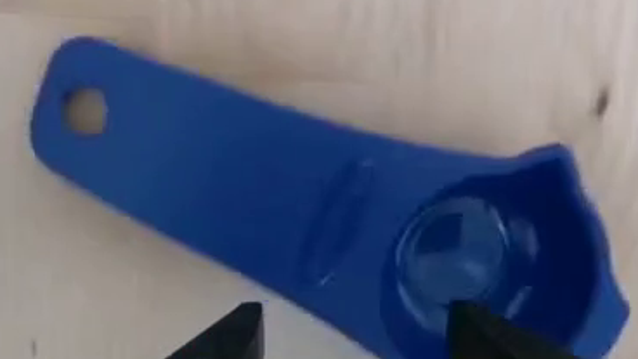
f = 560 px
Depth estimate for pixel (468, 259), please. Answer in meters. The camera is 0.124m from pixel (468, 259).
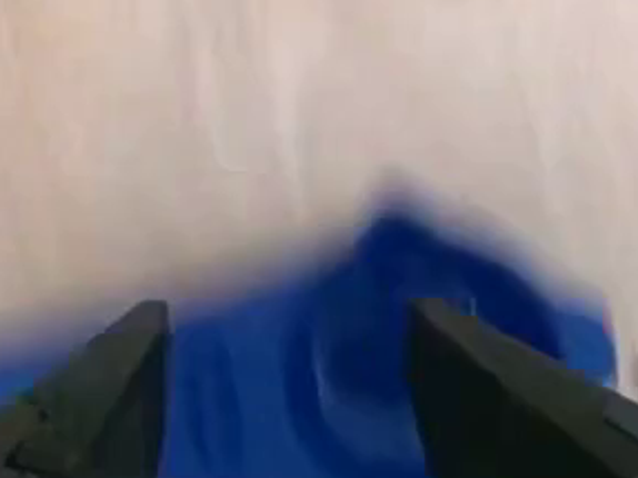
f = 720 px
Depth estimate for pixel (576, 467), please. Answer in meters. The camera is 0.069m from pixel (576, 467).
